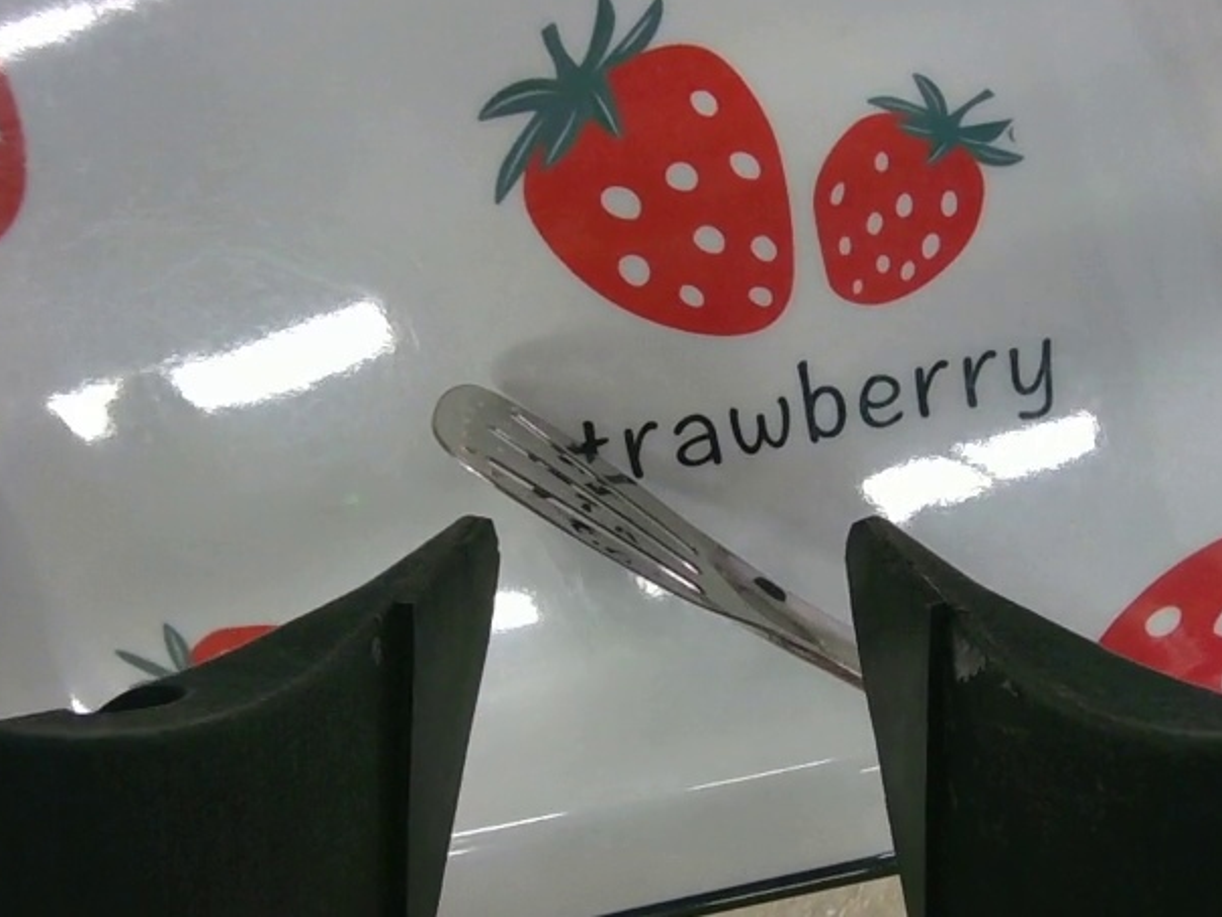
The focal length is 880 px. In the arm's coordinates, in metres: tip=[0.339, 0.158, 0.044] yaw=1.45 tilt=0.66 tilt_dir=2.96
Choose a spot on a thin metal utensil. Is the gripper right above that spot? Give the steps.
Thin metal utensil: at (502, 440)
Going straight down, the gripper lands at: (668, 485)
Offset right in the image ≈ -0.033 m
Offset up in the image ≈ 0.010 m
Image right, in the arm's axes = (cos(yaw), sin(yaw)) = (cos(1.45), sin(1.45)) = (0.121, 0.993)
Image up, in the arm's axes = (-sin(yaw), cos(yaw)) = (-0.993, 0.121)
Move = offset right × image right + offset up × image up = -0.033 × (0.121, 0.993) + 0.010 × (-0.993, 0.121) = (-0.014, -0.032) m
New position = tip + move = (0.339, 0.158) + (-0.014, -0.032) = (0.325, 0.126) m
Distance to move = √((-0.014)² + (-0.032)²) = 0.035 m
Lined up (within 0.02 m)? 0.035 ≥ 0.02, so no
